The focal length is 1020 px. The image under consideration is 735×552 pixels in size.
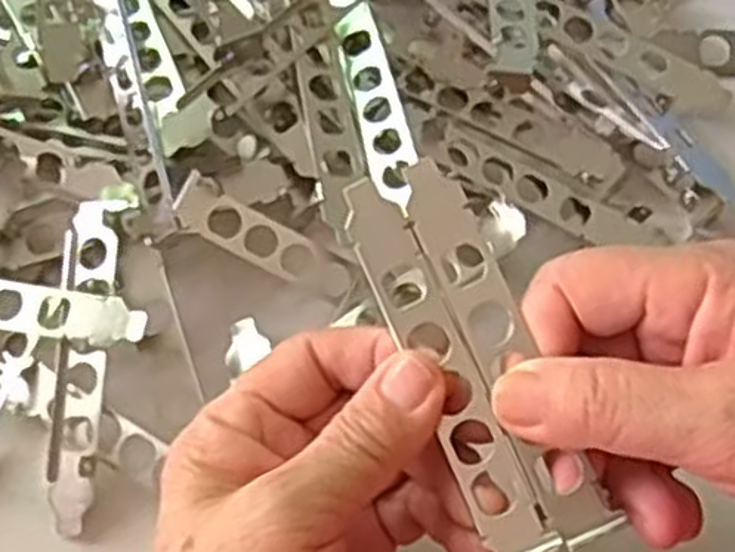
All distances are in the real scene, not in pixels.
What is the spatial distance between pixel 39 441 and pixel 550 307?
0.638 ft

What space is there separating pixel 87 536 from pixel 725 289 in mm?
228

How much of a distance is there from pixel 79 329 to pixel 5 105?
0.331 feet

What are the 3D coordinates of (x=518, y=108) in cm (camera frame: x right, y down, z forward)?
(6.2, -6.9, 42.0)

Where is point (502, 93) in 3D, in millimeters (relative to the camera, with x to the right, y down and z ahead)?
(55, -75, 421)

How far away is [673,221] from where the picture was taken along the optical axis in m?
0.411

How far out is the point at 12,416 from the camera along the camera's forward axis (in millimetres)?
369

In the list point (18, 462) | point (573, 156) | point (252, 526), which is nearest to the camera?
point (252, 526)

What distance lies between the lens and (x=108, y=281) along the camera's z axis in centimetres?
37.0

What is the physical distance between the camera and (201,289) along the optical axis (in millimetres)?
393

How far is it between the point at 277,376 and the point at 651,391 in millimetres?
110

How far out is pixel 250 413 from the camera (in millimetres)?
305

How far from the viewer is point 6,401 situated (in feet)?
1.213

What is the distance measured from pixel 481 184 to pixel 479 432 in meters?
0.135

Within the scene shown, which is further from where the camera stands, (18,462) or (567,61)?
(567,61)

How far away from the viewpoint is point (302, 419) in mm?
313

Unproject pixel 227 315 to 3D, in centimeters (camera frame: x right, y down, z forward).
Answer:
(-5.4, 1.5, 39.0)

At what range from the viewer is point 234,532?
270mm

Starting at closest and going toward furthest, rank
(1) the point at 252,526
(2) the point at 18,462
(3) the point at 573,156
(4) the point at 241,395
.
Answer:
(1) the point at 252,526 < (4) the point at 241,395 < (2) the point at 18,462 < (3) the point at 573,156

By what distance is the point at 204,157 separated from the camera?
0.399m

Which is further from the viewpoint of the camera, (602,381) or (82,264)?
(82,264)

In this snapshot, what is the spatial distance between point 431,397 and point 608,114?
0.589 feet
